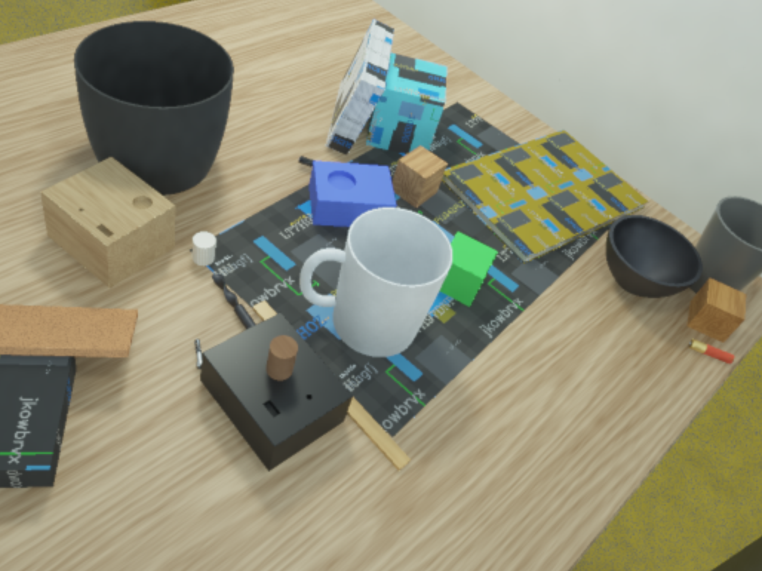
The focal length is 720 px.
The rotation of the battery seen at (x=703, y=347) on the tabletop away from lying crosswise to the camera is 18°.
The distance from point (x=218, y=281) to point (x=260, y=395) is 5.9 in.
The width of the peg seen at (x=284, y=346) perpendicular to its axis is 0.9 in.
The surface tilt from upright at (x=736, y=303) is 90°.
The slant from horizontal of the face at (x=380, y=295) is 88°.
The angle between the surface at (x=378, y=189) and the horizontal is 0°.
